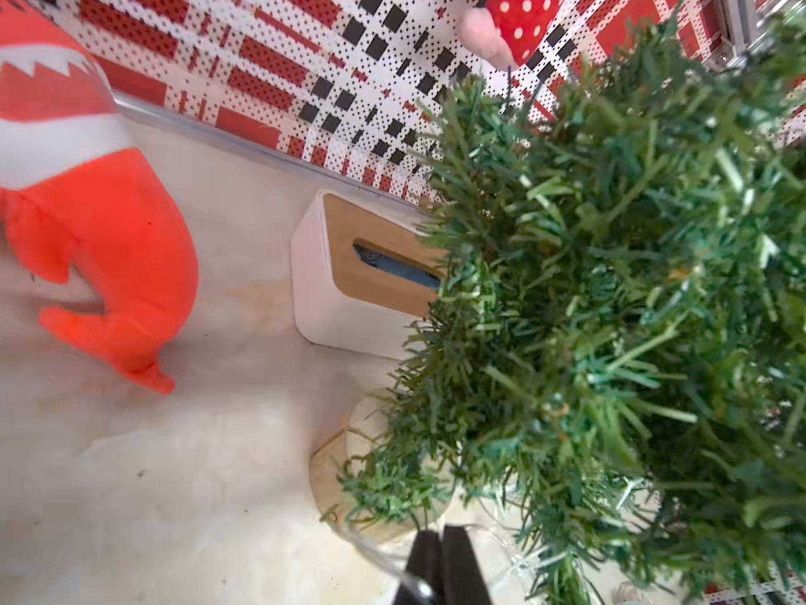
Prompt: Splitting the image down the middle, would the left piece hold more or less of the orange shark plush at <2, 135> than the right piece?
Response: More.

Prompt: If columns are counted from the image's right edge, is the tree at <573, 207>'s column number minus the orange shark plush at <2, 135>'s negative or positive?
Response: Negative.

